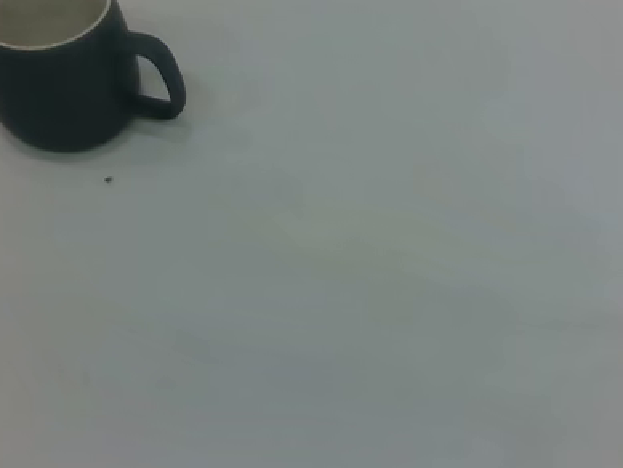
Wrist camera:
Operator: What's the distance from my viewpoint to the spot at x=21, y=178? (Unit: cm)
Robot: 59.2 cm
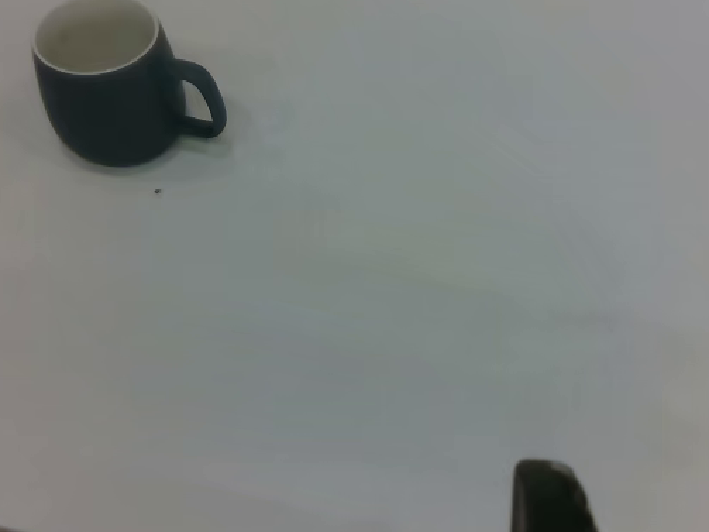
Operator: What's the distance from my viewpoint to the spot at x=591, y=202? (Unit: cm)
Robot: 57.2 cm
